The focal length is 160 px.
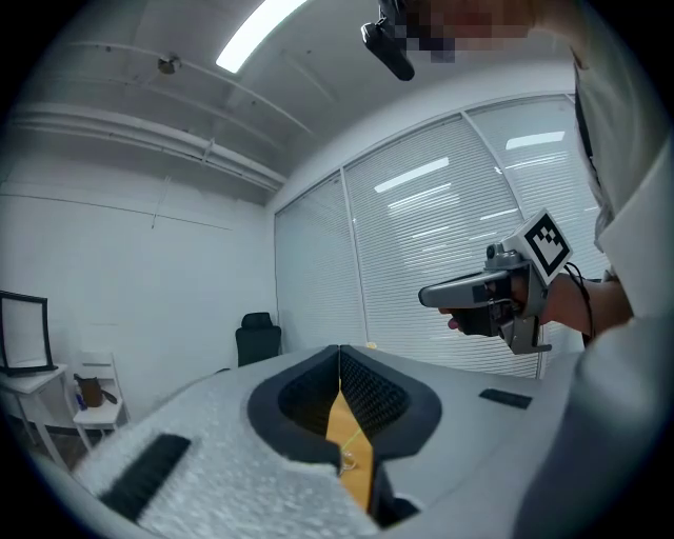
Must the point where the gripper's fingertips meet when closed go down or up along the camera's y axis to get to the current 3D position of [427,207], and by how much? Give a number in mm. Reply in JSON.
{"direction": "up", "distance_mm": 454}

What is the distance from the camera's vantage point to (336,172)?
1.39 meters

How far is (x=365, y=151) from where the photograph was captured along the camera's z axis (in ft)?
3.92

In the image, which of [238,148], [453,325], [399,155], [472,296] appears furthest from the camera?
[238,148]

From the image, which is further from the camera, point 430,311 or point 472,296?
point 430,311

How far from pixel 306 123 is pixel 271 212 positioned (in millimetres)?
1447

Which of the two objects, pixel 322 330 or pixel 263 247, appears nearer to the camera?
pixel 322 330

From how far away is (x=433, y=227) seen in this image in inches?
35.43

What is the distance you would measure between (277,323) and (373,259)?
1358 mm

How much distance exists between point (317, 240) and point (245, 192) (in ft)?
4.94

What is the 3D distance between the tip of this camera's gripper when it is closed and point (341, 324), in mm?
1203

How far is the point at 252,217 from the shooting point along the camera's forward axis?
2.01 metres

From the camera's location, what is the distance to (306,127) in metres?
1.41

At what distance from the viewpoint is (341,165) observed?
134.0 cm

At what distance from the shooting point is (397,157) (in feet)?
3.47

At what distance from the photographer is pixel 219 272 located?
1563 millimetres

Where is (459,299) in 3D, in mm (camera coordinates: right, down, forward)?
(136, 34, 150)

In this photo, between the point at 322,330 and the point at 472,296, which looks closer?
the point at 472,296

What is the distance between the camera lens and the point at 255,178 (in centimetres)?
169.0

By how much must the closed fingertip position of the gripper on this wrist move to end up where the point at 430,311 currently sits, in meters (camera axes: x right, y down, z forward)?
(0.556, 0.204, 0.761)

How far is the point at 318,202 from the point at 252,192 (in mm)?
1309

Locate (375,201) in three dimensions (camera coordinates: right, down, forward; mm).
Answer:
(294, -519, 1154)

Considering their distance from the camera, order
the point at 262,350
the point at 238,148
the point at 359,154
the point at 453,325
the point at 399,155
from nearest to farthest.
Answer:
the point at 453,325 → the point at 399,155 → the point at 359,154 → the point at 262,350 → the point at 238,148

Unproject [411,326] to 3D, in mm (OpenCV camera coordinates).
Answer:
(471, 371, 929)

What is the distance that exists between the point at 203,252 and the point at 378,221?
181.8 centimetres

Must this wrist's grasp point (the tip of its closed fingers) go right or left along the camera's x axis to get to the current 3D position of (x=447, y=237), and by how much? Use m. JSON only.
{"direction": "right", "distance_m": 0.661}

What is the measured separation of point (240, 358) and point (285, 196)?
1.99 m
